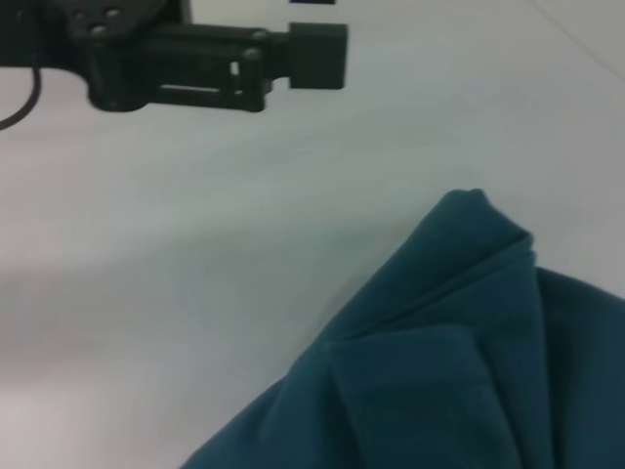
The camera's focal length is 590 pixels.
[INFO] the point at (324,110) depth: 38.0 centimeters
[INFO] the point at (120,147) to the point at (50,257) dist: 8.2 centimeters
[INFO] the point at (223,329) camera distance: 29.1 centimeters
